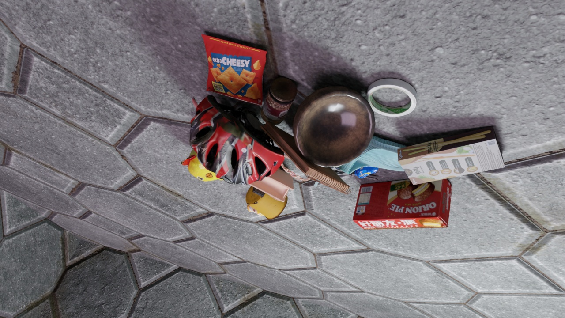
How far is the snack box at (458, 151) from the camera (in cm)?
84.2
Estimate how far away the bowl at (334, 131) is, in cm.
80.6
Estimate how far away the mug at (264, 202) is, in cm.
127.9
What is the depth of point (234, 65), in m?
0.803
